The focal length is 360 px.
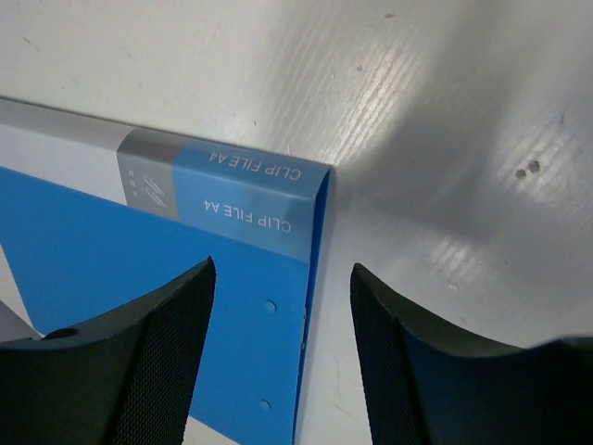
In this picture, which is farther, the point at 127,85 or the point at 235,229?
the point at 127,85

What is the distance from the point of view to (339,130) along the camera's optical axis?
170mm

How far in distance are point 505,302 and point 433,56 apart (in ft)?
0.38

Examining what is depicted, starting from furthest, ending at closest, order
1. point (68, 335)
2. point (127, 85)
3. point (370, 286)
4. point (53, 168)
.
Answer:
point (53, 168) → point (127, 85) → point (370, 286) → point (68, 335)

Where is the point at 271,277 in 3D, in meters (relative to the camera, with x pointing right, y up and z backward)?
(-0.013, -0.029, -0.199)

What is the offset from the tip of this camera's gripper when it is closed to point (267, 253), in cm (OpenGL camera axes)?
(-0.9, 0.2, -4.4)

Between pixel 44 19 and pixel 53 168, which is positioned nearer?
pixel 44 19

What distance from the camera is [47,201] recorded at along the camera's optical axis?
0.885ft

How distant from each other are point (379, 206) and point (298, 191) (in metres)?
0.04

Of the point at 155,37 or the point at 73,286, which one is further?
the point at 73,286

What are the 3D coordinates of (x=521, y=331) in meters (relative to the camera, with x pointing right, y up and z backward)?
(0.106, -0.050, -0.169)

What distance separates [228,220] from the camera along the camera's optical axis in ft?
0.63

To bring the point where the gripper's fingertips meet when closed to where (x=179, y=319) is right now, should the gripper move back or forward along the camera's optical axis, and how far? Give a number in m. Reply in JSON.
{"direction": "back", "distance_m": 0.045}

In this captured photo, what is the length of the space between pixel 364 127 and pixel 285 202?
50 mm

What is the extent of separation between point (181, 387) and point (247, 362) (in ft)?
0.46

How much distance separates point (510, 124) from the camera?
0.14 meters

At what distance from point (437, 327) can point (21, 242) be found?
35.9cm

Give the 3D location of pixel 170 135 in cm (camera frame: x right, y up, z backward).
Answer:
(-7.1, 5.1, -20.6)

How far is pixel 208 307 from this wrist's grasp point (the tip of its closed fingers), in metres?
0.03

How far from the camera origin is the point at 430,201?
0.539 feet

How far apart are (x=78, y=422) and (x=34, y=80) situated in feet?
0.88

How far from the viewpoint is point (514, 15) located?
127 millimetres

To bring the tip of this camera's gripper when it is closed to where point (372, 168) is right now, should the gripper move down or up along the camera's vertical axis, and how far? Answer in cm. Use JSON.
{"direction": "up", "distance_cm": 4.4}

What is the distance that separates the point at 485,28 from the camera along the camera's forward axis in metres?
0.13

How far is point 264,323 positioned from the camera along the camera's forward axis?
217 mm

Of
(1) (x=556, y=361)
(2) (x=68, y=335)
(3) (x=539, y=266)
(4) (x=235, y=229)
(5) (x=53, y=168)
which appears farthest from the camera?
(5) (x=53, y=168)

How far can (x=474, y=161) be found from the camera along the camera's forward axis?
150 mm
